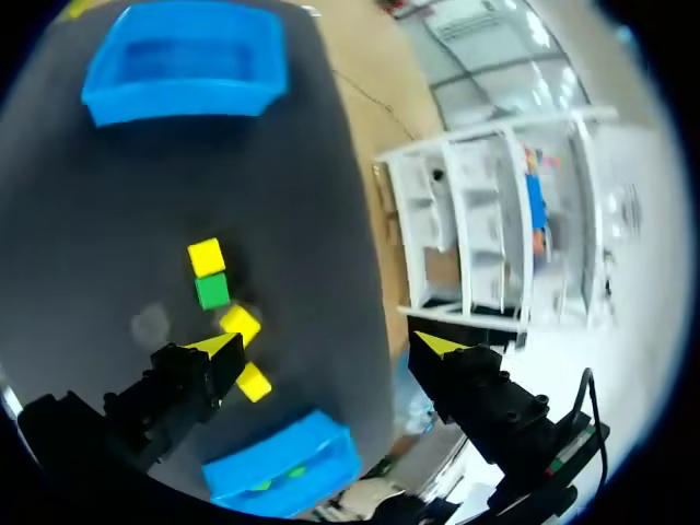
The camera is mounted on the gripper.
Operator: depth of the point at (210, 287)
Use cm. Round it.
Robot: 19 centimeters.
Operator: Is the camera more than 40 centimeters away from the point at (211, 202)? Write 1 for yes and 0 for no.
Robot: 0
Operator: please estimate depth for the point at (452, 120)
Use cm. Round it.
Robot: 230 centimeters.
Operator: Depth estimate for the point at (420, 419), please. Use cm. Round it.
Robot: 119 centimeters.
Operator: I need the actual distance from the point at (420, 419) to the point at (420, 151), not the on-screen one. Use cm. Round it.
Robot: 174 centimeters.
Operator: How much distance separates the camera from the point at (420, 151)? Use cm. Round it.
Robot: 126 centimeters.
